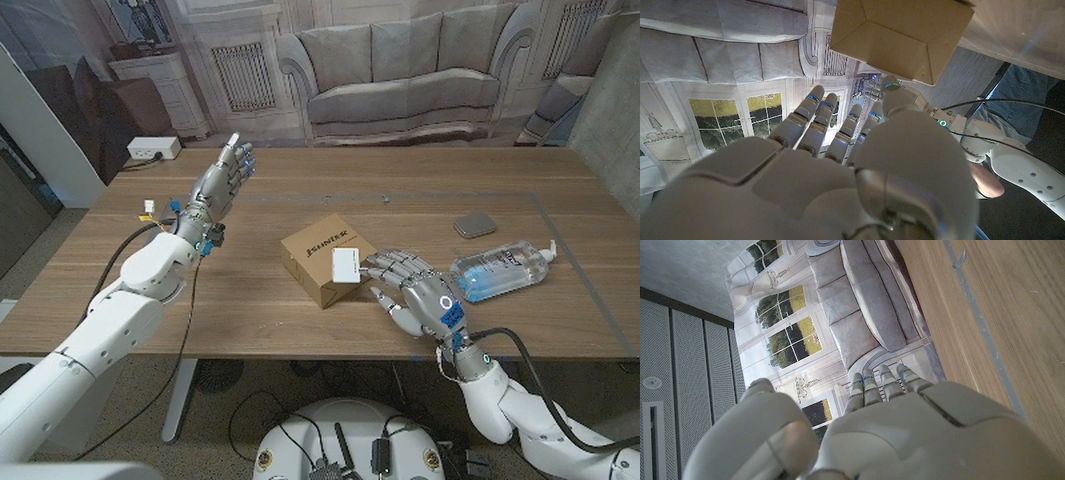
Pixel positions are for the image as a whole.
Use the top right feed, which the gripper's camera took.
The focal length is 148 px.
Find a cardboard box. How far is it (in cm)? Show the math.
Pixel: (903, 35)
Endpoints: (834, 17), (956, 46)
Size in the image = √((956 - 834)² + (46 - 17)²) = 125 px
Actual size ≈ 14.5 cm
Distance from the camera = focal length × actual size / size in the image = 148 × 14.5 / 125 = 17.2 cm
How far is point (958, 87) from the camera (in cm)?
176.0
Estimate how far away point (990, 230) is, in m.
1.61
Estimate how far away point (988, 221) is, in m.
1.62
